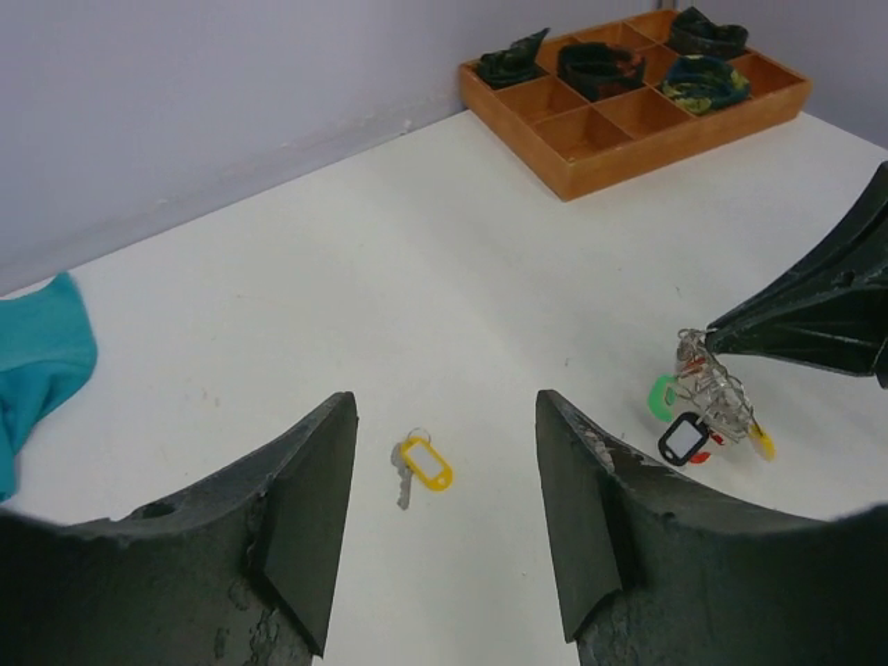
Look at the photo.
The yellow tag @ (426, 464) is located 26.6 centimeters from the end effector's fingertips.
